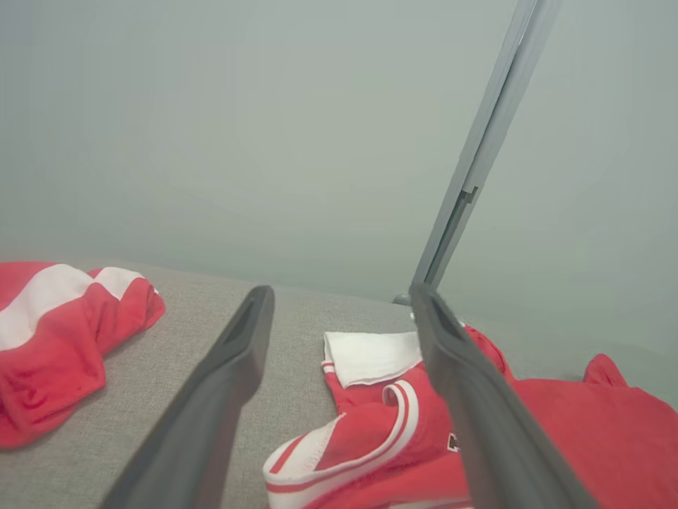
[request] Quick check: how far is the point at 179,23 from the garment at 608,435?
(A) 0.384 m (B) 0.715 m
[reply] B
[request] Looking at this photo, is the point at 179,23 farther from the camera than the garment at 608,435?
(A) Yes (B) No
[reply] A
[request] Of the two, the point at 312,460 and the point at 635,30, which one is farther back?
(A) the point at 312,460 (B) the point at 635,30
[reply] B
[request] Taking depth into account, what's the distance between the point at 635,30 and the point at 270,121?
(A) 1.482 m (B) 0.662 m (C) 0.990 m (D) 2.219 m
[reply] B
